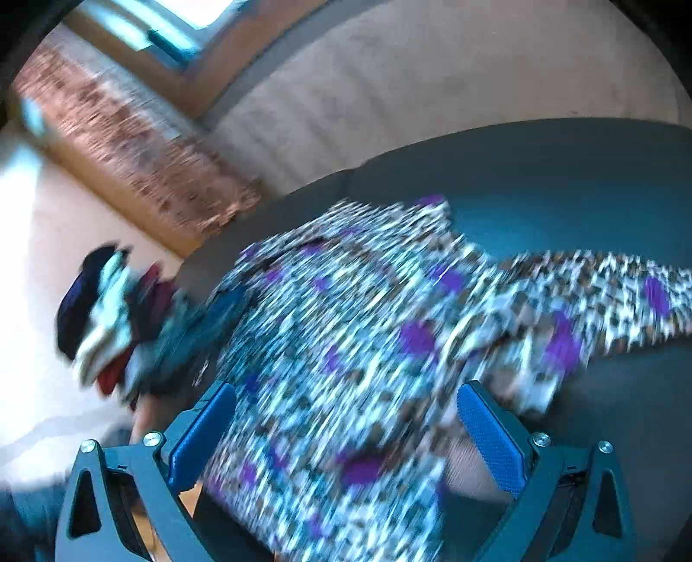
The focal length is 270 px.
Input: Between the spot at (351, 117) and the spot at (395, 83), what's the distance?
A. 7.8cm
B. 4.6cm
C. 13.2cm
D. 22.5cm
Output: C
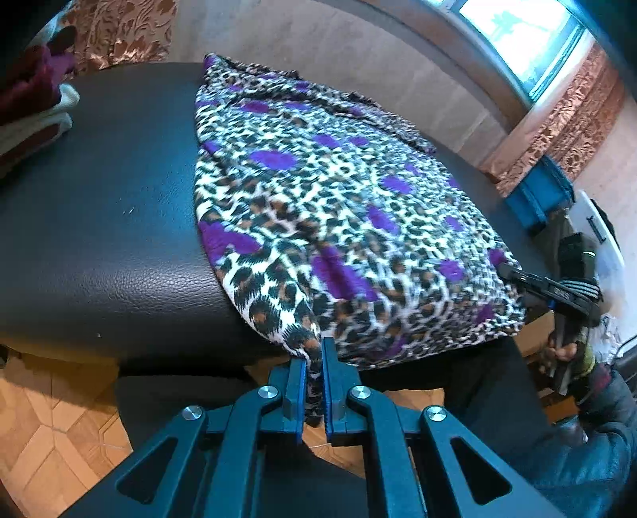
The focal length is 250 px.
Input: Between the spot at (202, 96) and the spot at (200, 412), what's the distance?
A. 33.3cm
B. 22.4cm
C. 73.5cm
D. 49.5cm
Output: A
